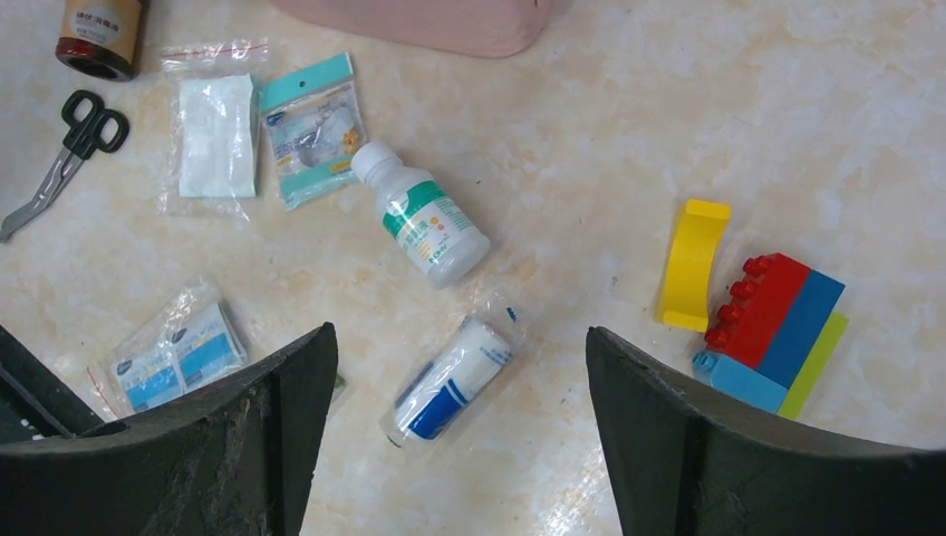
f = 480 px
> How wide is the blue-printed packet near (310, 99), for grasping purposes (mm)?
70
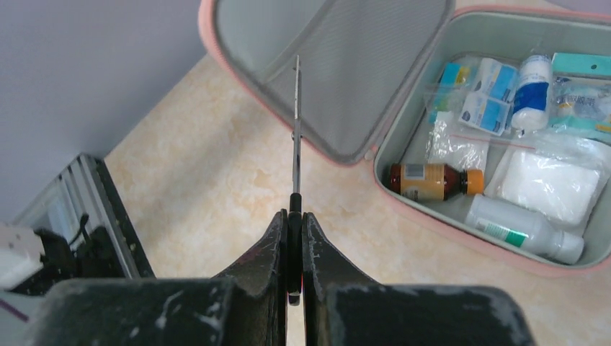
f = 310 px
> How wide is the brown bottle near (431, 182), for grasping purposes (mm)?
41
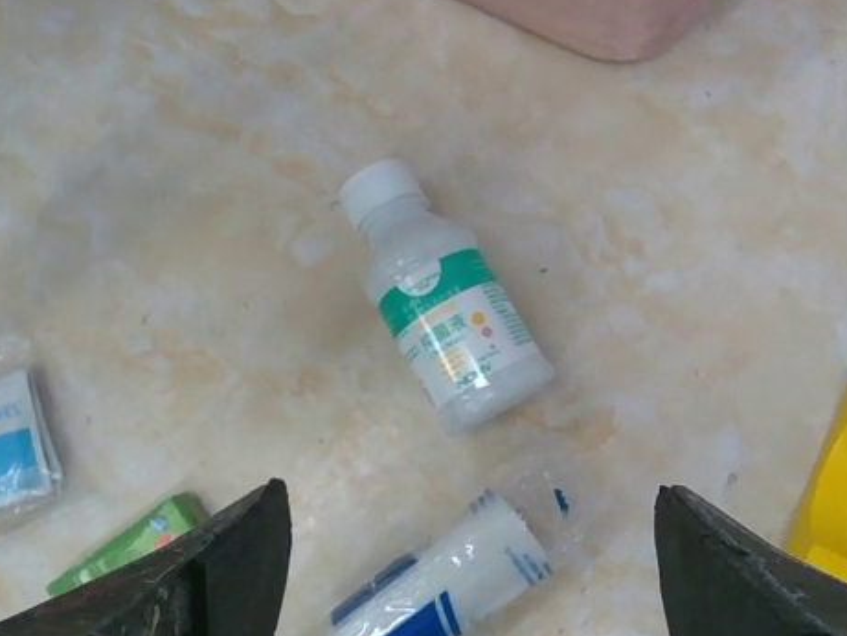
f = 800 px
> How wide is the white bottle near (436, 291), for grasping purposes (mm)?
41
